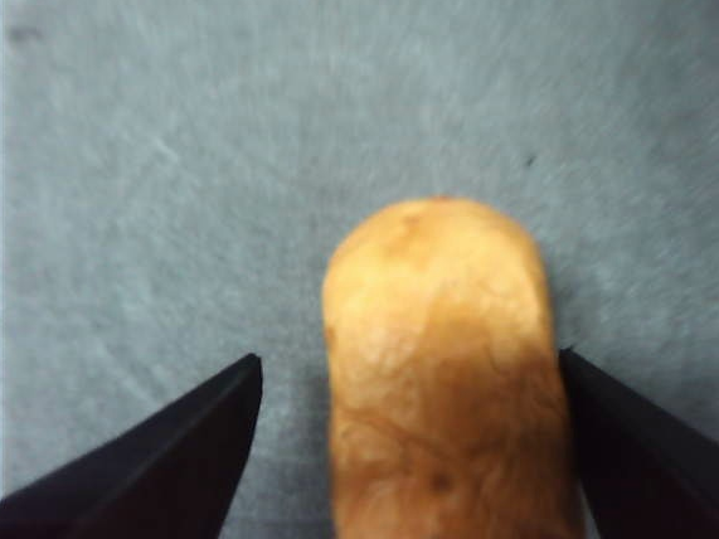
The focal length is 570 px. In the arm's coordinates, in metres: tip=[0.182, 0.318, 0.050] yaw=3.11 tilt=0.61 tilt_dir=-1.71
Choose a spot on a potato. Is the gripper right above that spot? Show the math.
Potato: pixel (451, 419)
Where the gripper would land: (413, 371)
Error right in the image ~ 0.003 m
Error up in the image ~ -0.008 m
Image right, in the arm's axes = (cos(yaw), sin(yaw)) = (cos(3.11), sin(3.11)) = (-1.000, 0.032)
Image up, in the arm's axes = (-sin(yaw), cos(yaw)) = (-0.032, -1.000)
Move = error right * image right + error up * image up = 0.003 * (-1.000, 0.032) + (-0.008) * (-0.032, -1.000) = (-0.003, 0.008) m
New position = tip + move = (0.182, 0.318) + (-0.003, 0.008) = (0.179, 0.326) m
Length of the move = sqrt((-0.003)**2 + 0.008**2) = 0.009 m
Lined up (within 0.02 m)? 0.009 < 0.02, so yes
